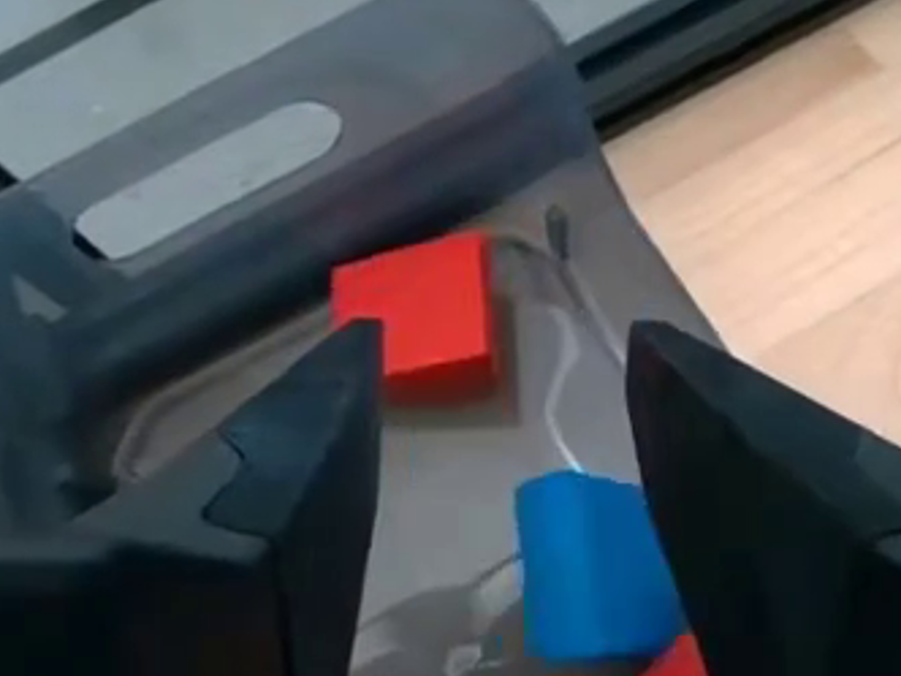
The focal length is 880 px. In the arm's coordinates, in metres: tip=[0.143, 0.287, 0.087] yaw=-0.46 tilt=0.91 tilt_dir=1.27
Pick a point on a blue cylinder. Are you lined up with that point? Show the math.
Blue cylinder: at (592, 566)
Where the gripper would land if lowered straight down: (545, 498)
Gap right in the picture ≈ 0.008 m
Gap up in the picture ≈ -0.012 m
Picture right, in the arm's axes = (cos(yaw), sin(yaw)) = (cos(-0.46), sin(-0.46)) = (0.896, -0.444)
Picture up, in the arm's axes = (-sin(yaw), cos(yaw)) = (0.444, 0.896)
Move = gap right · picture right + gap up · picture up = 0.008 · (0.896, -0.444) + (-0.012) · (0.444, 0.896) = (0.002, -0.014) m
Goal = tip + move = (0.143, 0.287) + (0.002, -0.014) = (0.145, 0.273) m
Length of the move = √(0.002² + (-0.014)²) = 0.014 m
Lined up (within 0.02 m)? 0.014 < 0.02, so yes
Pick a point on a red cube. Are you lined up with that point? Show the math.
Red cube: at (422, 313)
Where the gripper would land if lowered straight down: (545, 498)
Gap right in the picture ≈ -0.024 m
Gap up in the picture ≈ 0.042 m
Picture right, in the arm's axes = (cos(yaw), sin(yaw)) = (cos(-0.46), sin(-0.46)) = (0.896, -0.444)
Picture up, in the arm's axes = (-sin(yaw), cos(yaw)) = (0.444, 0.896)
Move = gap right · picture right + gap up · picture up = -0.024 · (0.896, -0.444) + 0.042 · (0.444, 0.896) = (-0.003, 0.048) m
Goal = tip + move = (0.143, 0.287) + (-0.003, 0.048) = (0.140, 0.335) m
Length of the move = √((-0.003)² + 0.048²) = 0.048 m
Lined up (within 0.02 m)? 0.048 ≥ 0.02, so no
